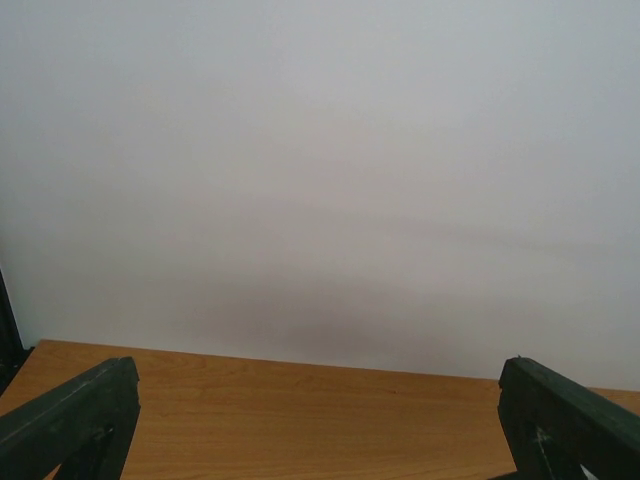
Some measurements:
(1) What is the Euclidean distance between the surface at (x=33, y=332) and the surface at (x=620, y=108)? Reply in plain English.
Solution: A straight line from the surface at (x=33, y=332) to the surface at (x=620, y=108) would be 0.807 meters long.
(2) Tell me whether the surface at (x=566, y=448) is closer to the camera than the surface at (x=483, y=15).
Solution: Yes
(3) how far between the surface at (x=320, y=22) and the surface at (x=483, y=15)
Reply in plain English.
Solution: The straight-line distance between the surface at (x=320, y=22) and the surface at (x=483, y=15) is 0.163 meters.
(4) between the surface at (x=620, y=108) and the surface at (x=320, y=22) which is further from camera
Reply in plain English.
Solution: Of the surface at (x=620, y=108) and the surface at (x=320, y=22), the one sitting further away is the surface at (x=620, y=108).
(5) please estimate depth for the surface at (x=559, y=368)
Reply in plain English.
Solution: Along the camera's viewing axis, the surface at (x=559, y=368) is 0.670 meters out.
